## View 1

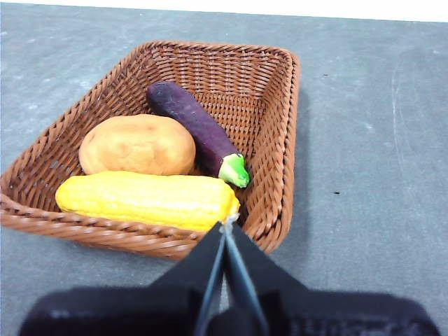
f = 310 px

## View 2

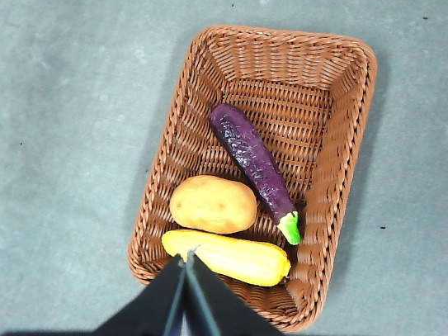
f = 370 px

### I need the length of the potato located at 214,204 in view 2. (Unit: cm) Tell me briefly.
Estimated 8.9 cm.

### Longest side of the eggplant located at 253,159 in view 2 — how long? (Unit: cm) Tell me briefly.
It comes to about 15.2 cm.

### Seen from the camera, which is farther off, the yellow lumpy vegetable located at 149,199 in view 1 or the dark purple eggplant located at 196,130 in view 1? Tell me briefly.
The dark purple eggplant, it's more distant.

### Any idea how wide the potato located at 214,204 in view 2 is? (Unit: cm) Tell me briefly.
Approximately 5.5 cm.

